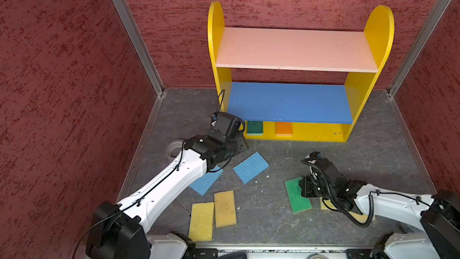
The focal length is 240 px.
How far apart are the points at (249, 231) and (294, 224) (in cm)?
15.6
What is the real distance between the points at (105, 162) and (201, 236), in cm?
42.5
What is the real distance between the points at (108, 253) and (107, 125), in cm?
56.4
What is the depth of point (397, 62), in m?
1.149
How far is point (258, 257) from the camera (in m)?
0.778
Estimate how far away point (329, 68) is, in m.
0.733
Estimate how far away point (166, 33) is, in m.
1.036
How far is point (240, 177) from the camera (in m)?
0.924
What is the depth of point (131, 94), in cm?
102.2
